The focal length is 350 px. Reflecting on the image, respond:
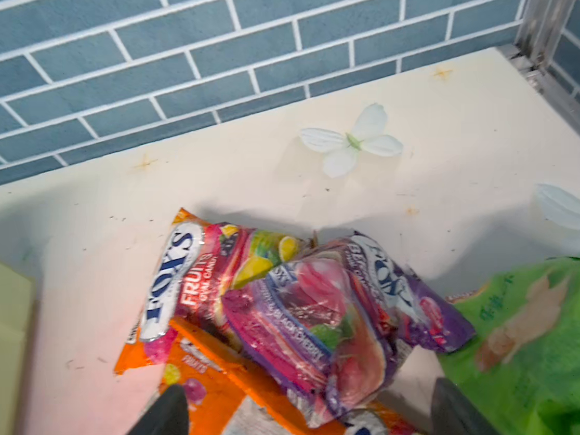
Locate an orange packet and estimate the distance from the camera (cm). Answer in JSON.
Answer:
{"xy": [227, 373], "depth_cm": 23.1}

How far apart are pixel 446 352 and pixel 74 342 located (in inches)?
12.21

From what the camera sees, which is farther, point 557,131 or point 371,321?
point 557,131

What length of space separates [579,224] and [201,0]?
0.404m

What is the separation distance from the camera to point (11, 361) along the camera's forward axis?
0.989ft

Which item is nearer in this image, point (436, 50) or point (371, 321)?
point (371, 321)

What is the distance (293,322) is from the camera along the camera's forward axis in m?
0.230

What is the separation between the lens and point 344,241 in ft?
0.856

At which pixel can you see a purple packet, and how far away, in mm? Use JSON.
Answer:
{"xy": [335, 320], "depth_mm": 218}

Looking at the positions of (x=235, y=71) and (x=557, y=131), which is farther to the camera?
(x=235, y=71)

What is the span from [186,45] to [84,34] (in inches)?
3.95

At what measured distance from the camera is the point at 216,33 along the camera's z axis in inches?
15.04

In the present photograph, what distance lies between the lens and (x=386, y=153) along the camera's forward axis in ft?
1.220

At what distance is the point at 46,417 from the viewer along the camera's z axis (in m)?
0.297

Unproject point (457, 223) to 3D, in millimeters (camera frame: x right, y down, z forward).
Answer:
(152, 5, 313)

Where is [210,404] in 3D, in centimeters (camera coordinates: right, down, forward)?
(-4.8, 10.7, 22.4)

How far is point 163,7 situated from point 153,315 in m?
0.283

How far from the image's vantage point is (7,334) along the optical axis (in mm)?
306

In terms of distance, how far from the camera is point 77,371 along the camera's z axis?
312mm
